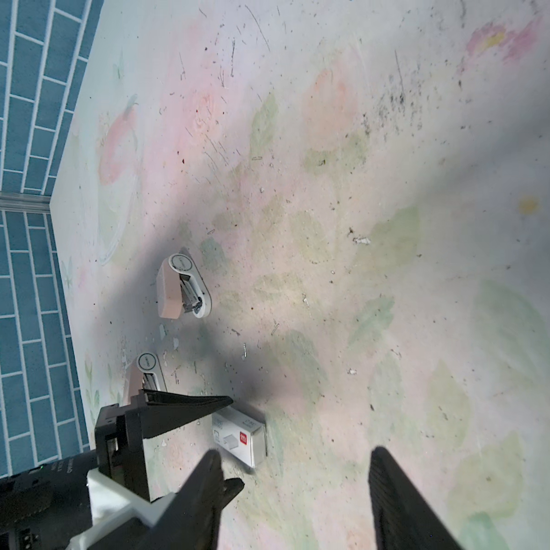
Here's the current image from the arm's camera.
If this photo were placed immediately to the right of another photo, would the smaller-looking stapler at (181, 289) be closer to the join than to this photo's outer edge?
yes
If a vertical line through the gripper splits the frame and I delete the piece lacking the smaller-looking stapler, is it the left or right piece that gets deleted?
right
